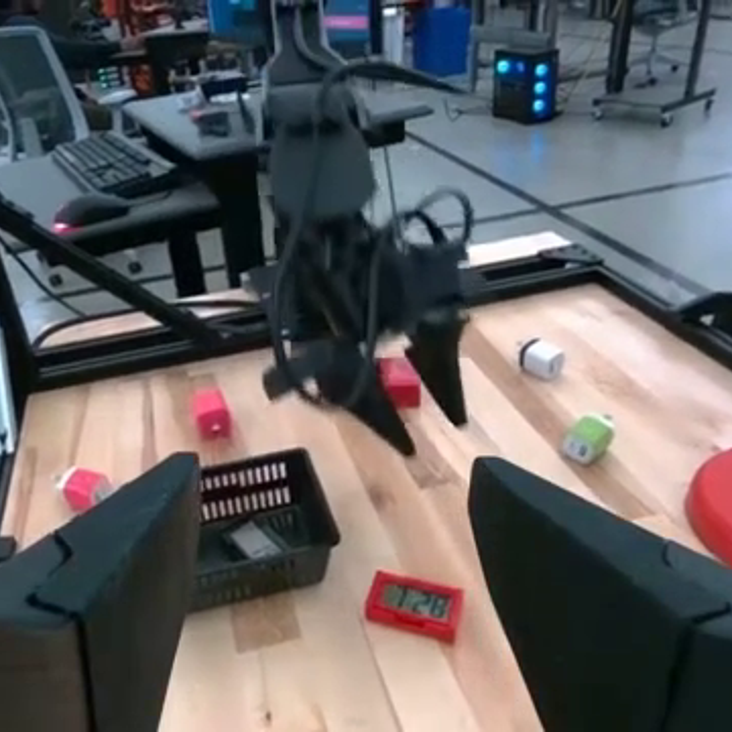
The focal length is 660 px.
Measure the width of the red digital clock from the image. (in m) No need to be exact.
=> 0.04 metres
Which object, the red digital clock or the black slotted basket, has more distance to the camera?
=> the black slotted basket
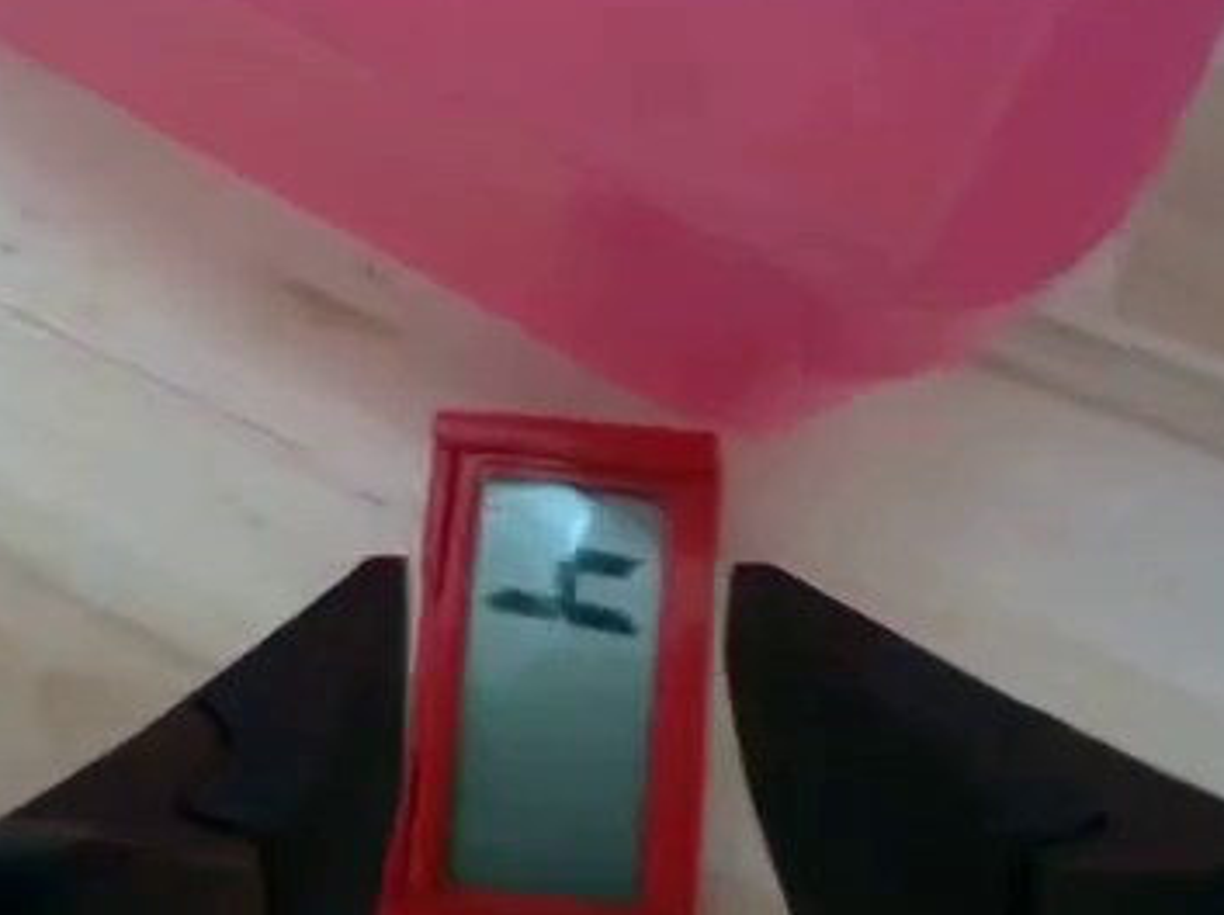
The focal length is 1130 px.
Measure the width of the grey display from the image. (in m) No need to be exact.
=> 0.02 metres
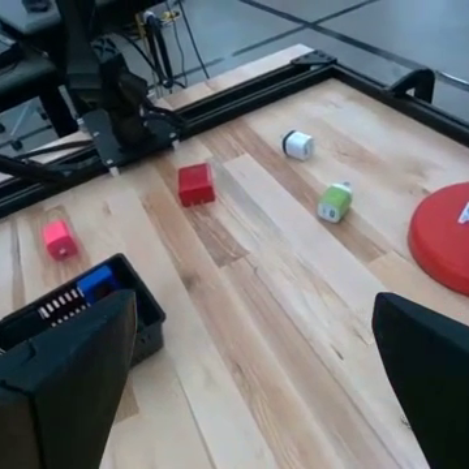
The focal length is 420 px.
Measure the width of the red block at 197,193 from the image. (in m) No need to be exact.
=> 0.05 metres
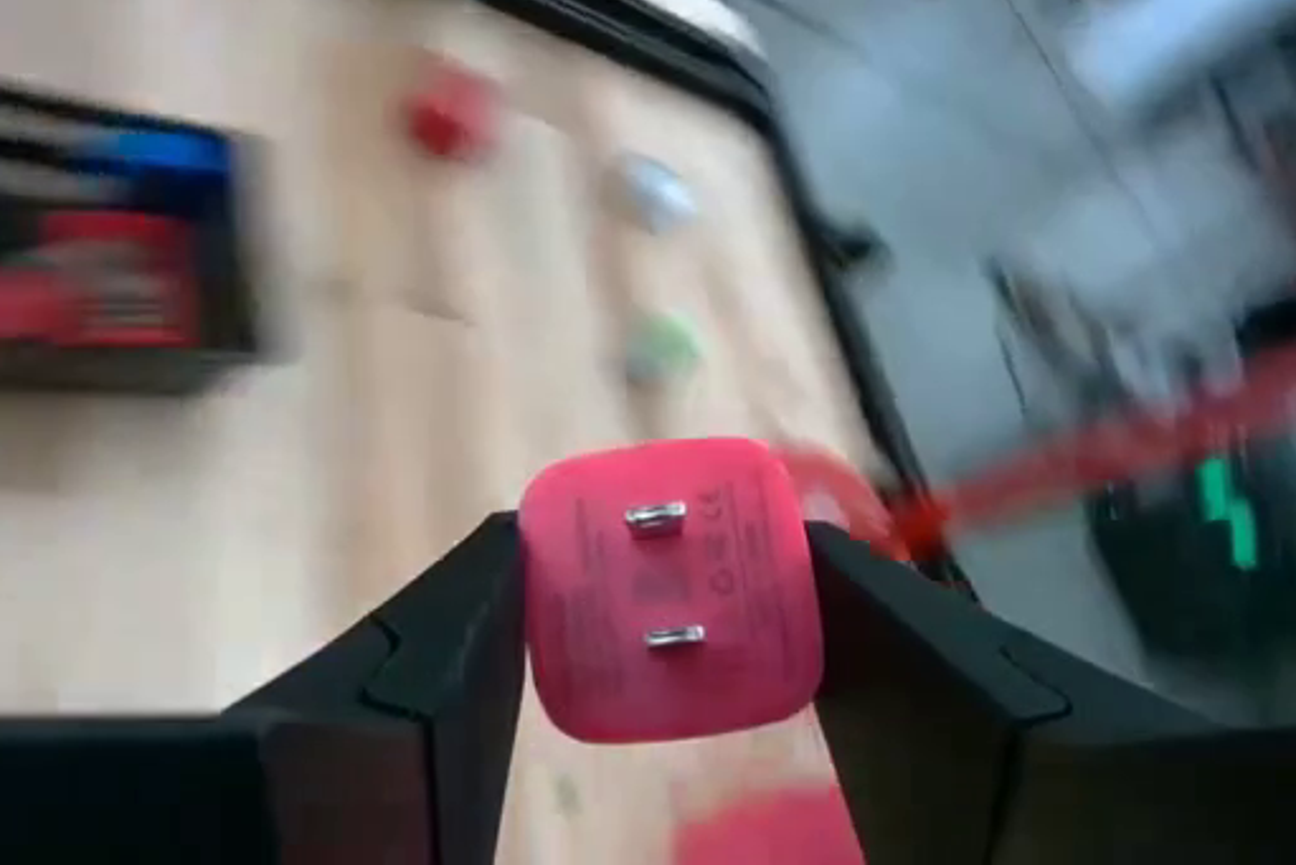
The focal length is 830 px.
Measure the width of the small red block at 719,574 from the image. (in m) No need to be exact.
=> 0.03 metres
